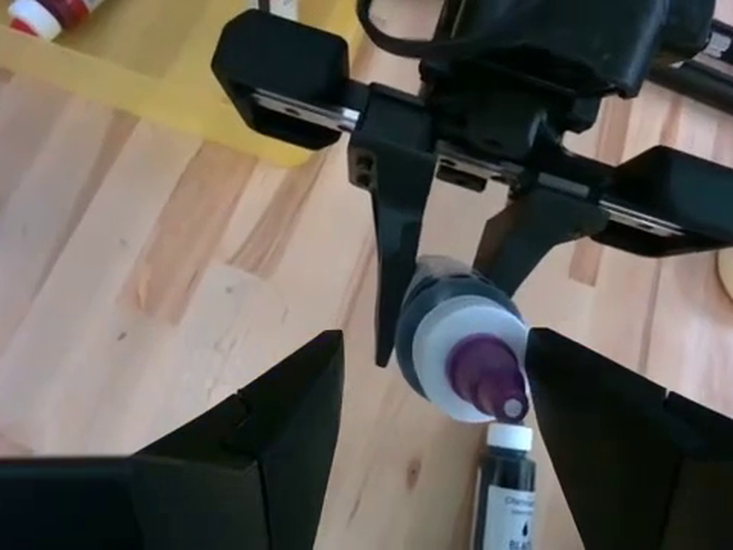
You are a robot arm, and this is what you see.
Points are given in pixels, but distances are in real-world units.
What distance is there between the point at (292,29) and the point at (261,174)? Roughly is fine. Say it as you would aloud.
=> twenty centimetres
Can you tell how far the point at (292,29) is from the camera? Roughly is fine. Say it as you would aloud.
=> sixteen centimetres
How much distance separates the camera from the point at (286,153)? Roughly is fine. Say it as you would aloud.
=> thirty-four centimetres
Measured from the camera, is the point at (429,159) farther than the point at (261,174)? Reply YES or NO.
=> NO
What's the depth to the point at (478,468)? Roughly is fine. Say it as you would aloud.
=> thirty-two centimetres
